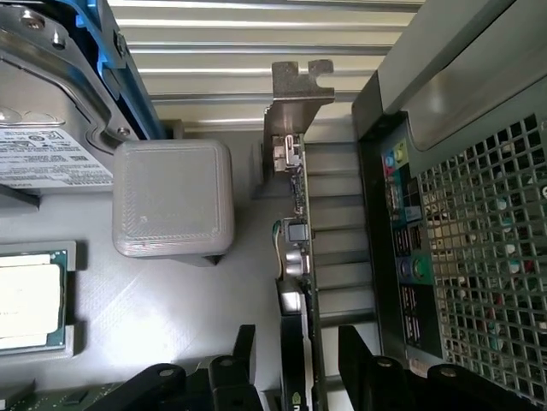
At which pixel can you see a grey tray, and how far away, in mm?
(170, 317), 202 mm

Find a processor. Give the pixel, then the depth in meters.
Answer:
(30,296), 0.182 meters

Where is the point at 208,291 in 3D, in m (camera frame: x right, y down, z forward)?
(-0.040, 0.051, 0.208)

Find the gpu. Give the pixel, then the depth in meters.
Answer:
(297, 248), 0.143 meters

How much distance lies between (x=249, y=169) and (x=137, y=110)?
10.5 centimetres

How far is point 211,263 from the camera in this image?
200 millimetres

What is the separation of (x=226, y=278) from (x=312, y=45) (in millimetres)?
185

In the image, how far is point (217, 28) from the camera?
251 millimetres

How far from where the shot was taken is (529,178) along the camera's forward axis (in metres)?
0.12

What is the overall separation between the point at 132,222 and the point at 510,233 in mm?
132

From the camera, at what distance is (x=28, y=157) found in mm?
142

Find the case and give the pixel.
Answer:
[452,102]

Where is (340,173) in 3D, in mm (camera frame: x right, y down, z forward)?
(48, -25, 238)

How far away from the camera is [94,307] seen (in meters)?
0.20

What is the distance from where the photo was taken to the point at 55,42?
0.272 feet

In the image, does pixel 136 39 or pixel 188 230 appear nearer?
pixel 188 230

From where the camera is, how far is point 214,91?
242 millimetres

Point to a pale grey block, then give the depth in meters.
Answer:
(170,196), 0.078 meters

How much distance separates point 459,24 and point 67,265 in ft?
0.73

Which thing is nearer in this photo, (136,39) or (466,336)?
(466,336)

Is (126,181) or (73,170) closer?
(126,181)

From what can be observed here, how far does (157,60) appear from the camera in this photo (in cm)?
24.2

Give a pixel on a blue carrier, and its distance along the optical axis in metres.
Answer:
[139, 84], 0.127 metres
